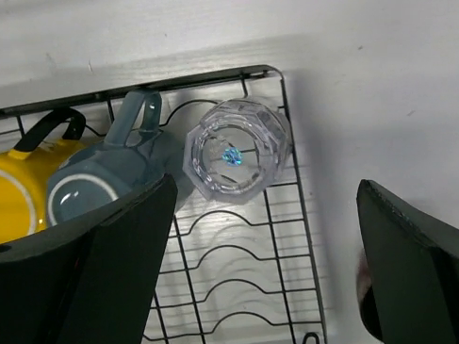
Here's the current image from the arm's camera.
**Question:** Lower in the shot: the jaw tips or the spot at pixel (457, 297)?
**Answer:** the spot at pixel (457, 297)

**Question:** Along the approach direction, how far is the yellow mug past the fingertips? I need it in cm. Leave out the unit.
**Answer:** 6.1

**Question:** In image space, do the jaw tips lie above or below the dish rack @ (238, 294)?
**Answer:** above

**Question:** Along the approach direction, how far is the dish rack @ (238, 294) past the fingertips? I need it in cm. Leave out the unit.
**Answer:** 4.0

